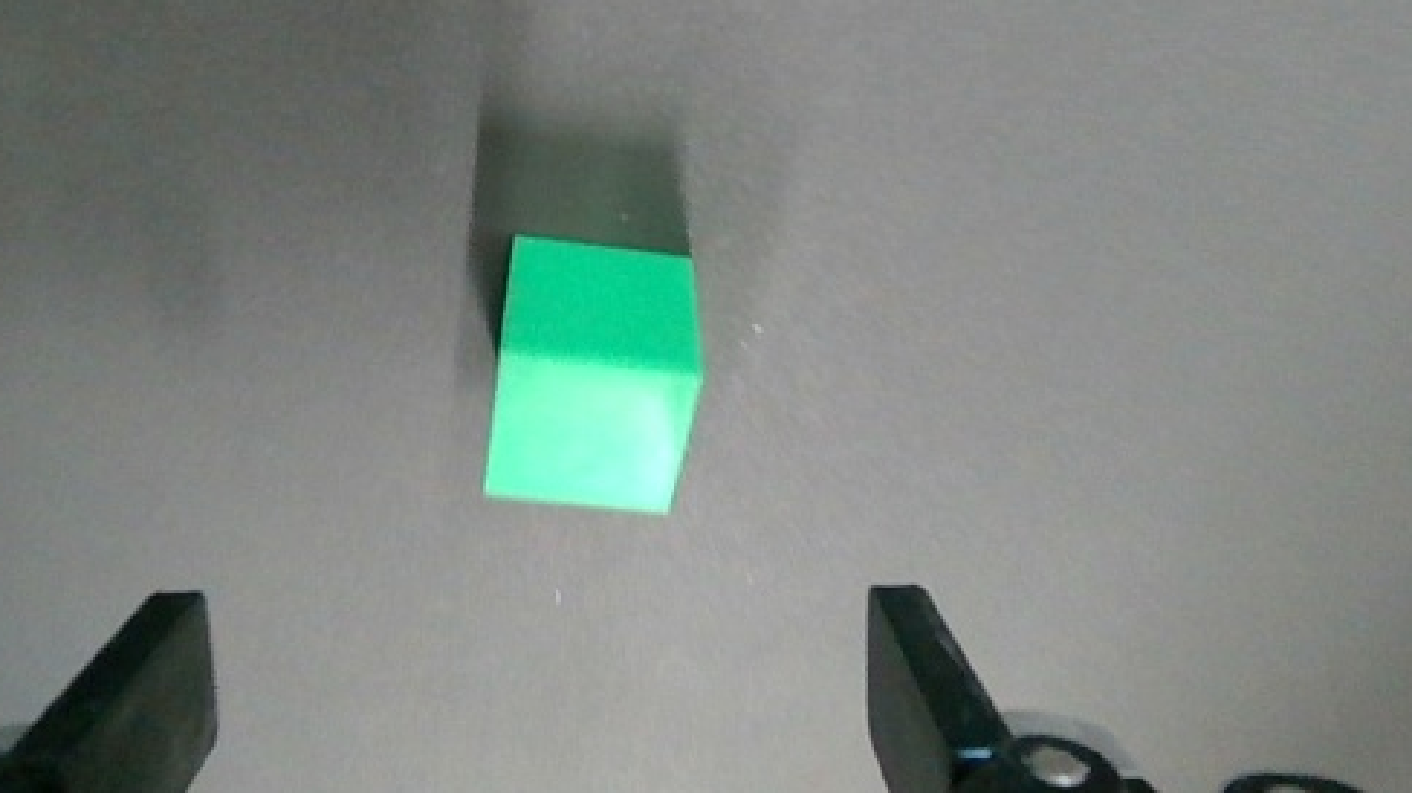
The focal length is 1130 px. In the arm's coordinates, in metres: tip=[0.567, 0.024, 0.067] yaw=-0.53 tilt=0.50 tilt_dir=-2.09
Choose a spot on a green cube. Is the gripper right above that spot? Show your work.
Green cube: pixel (600, 328)
Going straight down, the gripper lands at: (552, 470)
Offset right in the picture ≈ 0.009 m
Offset up in the picture ≈ 0.023 m
Picture right, in the arm's axes = (cos(yaw), sin(yaw)) = (cos(-0.53), sin(-0.53)) = (0.863, -0.506)
Picture up, in the arm's axes = (-sin(yaw), cos(yaw)) = (0.506, 0.863)
Move = offset right * picture right + offset up * picture up = 0.009 * (0.863, -0.506) + 0.023 * (0.506, 0.863) = (0.019, 0.015) m
Goal = tip + move = (0.567, 0.024) + (0.019, 0.015) = (0.586, 0.039) m
Length of the move = sqrt(0.019^2 + 0.015^2) = 0.024 m
Lined up (within 0.02 m)? 0.024 >= 0.02, so no
